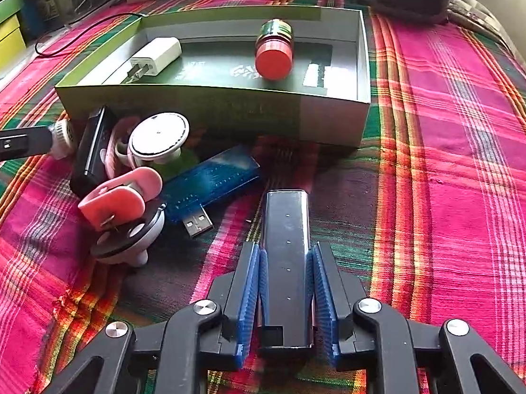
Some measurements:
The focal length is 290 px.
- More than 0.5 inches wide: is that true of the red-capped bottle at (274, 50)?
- Yes.
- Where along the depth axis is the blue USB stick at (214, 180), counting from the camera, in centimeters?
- 14.2 centimeters.
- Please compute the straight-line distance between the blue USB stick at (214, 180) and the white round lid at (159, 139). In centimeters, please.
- 3.6 centimeters.
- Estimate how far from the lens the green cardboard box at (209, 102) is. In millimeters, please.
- 165 millimeters.
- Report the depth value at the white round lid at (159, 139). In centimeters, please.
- 13.9 centimeters.
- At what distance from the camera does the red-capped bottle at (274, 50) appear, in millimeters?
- 194 millimeters.
